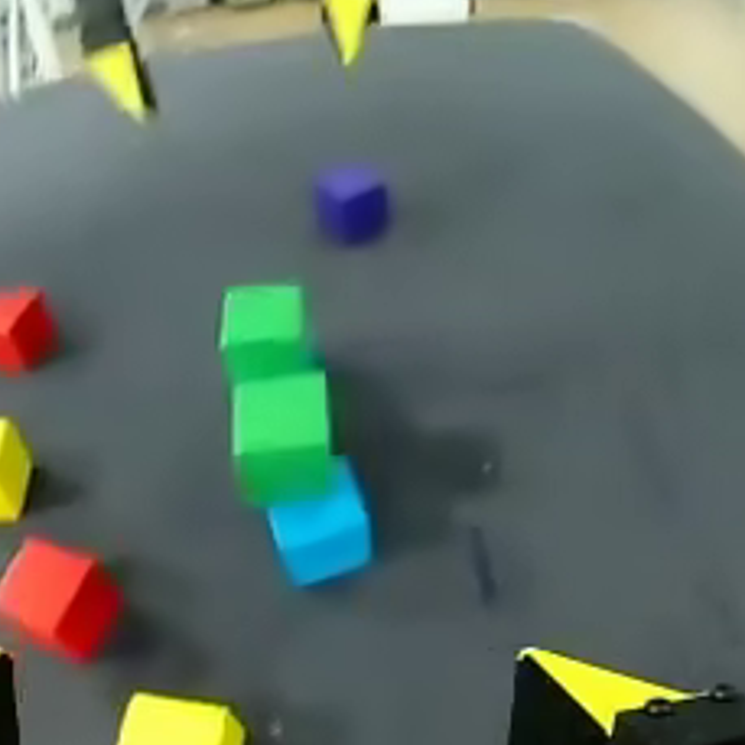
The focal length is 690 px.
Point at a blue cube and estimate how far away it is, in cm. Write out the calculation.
Pixel: (320, 531)
Opposite edges: (274, 540), (367, 509)
Apparent span = √((367 - 274)² + (540 - 509)²) = 98 px
True span ≈ 3.2 cm
Depth = focal length · true span / apparent span = 690 · 3.2 / 98 = 22.5 cm
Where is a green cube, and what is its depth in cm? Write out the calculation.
Pixel: (284, 460)
Opposite edges: (276, 378), (287, 498)
Apparent span = √((287 - 276)² + (498 - 378)²) = 121 px
True span ≈ 3.9 cm
Depth = focal length · true span / apparent span = 690 · 3.9 / 121 = 22.2 cm
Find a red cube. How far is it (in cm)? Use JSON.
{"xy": [53, 596], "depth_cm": 21.6}
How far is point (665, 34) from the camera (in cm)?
273.7
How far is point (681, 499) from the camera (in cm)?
24.1
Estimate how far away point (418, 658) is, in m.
0.218
